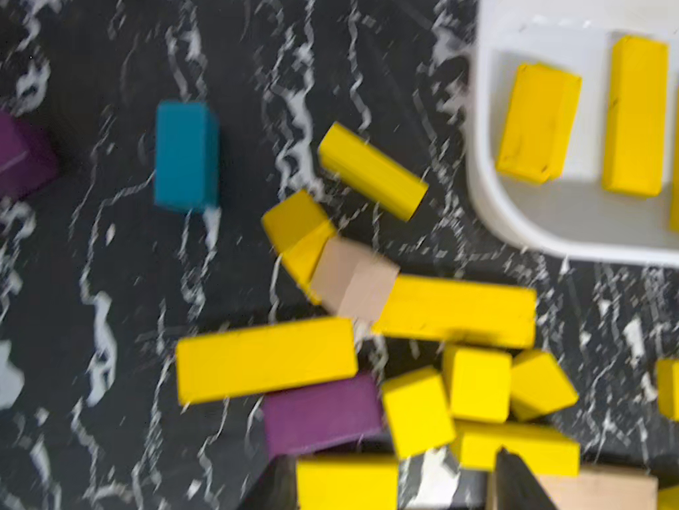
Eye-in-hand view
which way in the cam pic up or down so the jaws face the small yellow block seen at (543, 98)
In the camera picture, the jaws need to travel toward the small yellow block seen at (543, 98) by going up.

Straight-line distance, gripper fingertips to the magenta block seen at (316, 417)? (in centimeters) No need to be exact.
The Euclidean distance from the gripper fingertips to the magenta block seen at (316, 417) is 14 centimetres.

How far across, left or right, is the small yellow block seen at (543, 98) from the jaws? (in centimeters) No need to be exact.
The lateral shift required before the jaws line up with the small yellow block seen at (543, 98) is 8 centimetres to the right.

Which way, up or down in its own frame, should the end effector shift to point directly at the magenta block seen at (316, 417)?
In gripper coordinates, pointing straight at the magenta block seen at (316, 417) requires the gripper to move down.

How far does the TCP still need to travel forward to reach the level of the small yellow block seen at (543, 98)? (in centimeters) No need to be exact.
The approach-axis offset between the TCP and the small yellow block seen at (543, 98) is 19 centimetres.

